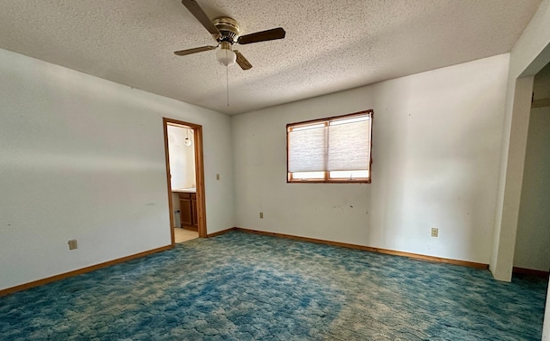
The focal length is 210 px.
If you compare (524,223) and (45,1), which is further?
(524,223)

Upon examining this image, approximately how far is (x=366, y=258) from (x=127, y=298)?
2.81m

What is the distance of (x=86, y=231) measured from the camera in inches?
99.2

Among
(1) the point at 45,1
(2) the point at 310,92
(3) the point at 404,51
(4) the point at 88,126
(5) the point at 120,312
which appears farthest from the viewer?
(2) the point at 310,92

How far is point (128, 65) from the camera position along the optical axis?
230 centimetres

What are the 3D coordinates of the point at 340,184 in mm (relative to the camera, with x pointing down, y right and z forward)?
(229, 1040, 3342)

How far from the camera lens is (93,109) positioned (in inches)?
102

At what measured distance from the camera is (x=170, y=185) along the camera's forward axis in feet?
11.2

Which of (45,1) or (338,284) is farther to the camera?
(338,284)

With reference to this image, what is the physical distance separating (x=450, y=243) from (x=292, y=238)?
2245mm

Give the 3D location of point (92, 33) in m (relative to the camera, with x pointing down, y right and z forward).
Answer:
(-1.19, -1.60, 1.75)

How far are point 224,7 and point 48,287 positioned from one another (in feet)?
10.7

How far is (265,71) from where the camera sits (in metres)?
2.53

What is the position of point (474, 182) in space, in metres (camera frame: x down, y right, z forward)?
(0.14, 2.34, 2.47)

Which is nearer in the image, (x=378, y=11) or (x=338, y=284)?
(x=378, y=11)

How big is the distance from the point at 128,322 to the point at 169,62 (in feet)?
8.18

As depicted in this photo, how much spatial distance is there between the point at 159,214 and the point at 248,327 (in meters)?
2.40

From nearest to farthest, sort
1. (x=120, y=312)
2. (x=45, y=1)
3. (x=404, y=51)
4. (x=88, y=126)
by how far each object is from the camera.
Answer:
1. (x=45, y=1)
2. (x=120, y=312)
3. (x=404, y=51)
4. (x=88, y=126)

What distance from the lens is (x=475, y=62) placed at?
240 cm

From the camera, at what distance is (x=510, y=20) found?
68.1 inches

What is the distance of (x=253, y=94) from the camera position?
10.8 ft

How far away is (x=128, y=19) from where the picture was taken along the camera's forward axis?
5.25ft

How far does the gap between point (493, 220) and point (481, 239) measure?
0.83ft
